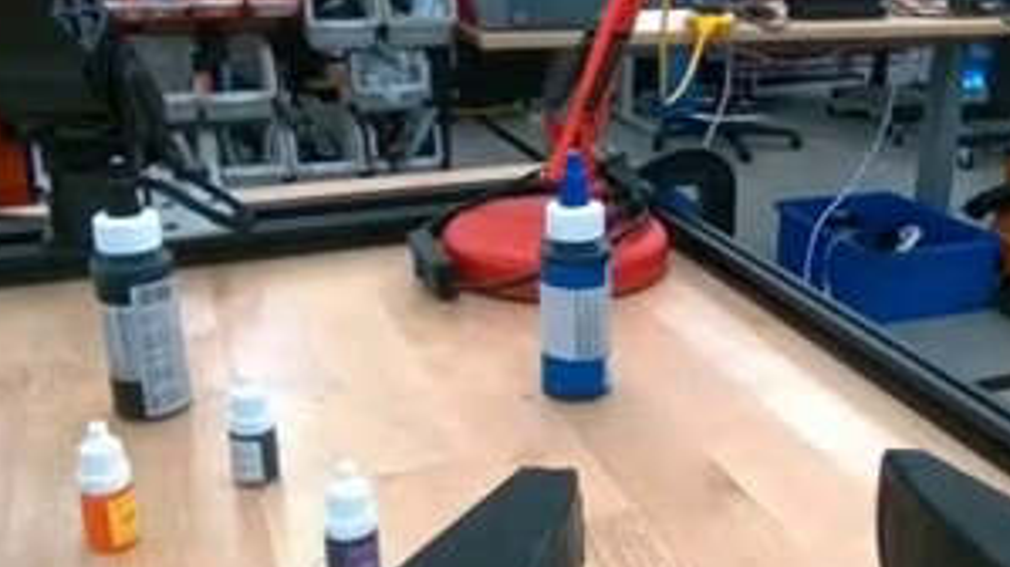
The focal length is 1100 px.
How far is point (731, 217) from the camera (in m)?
0.870
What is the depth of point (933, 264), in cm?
290.9
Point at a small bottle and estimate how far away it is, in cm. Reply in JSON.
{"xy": [99, 464], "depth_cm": 40.1}
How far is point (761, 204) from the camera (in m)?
3.398
